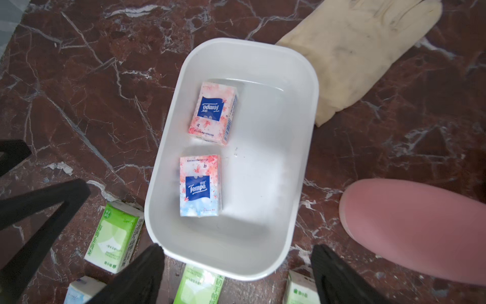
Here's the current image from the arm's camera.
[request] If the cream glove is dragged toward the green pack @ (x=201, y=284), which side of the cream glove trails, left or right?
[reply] right
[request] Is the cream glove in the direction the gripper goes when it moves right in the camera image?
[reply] yes
